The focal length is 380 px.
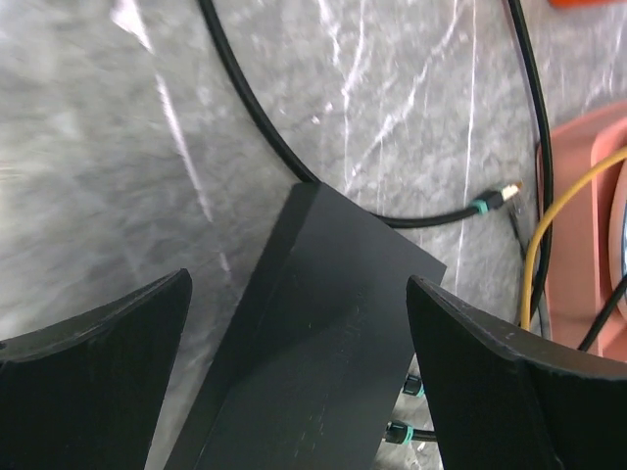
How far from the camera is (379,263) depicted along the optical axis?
19.3 centimetres

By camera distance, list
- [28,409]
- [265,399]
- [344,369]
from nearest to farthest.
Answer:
[28,409]
[265,399]
[344,369]

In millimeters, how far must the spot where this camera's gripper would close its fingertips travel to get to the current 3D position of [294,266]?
17

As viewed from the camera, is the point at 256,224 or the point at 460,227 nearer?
the point at 256,224

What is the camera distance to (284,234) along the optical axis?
0.574 feet

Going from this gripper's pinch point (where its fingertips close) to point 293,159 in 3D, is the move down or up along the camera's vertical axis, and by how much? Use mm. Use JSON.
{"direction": "up", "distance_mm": 56}

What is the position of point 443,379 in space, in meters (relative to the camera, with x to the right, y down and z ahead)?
(0.037, 0.040, 0.107)

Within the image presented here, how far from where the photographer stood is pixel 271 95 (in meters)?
0.18

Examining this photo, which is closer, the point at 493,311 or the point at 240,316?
the point at 240,316

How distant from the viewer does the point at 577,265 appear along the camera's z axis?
1.000ft

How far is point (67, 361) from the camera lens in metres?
0.08

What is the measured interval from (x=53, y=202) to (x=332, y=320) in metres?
0.12

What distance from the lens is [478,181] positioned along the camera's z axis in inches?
10.66

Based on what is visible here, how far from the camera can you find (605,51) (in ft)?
1.18

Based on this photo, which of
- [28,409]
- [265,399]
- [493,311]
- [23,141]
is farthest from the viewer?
[493,311]

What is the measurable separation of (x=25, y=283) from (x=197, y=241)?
63mm

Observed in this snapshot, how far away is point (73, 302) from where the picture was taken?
144 millimetres

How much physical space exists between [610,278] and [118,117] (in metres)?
0.39

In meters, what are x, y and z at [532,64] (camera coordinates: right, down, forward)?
(0.167, -0.131, 0.287)

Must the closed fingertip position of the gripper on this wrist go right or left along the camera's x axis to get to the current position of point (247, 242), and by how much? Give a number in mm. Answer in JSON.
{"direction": "left", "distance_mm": 25}

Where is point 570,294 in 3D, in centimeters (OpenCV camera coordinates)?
(21.4, 4.7, 31.4)

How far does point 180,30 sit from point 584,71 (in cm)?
35.7

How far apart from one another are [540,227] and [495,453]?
26.6cm

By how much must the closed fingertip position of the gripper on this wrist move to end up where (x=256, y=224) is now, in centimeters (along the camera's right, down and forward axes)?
(-2.1, -2.4, 3.3)

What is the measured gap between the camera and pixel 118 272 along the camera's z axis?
15.2 cm

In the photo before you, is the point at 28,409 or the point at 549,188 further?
the point at 549,188

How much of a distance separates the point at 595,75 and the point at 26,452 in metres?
0.46
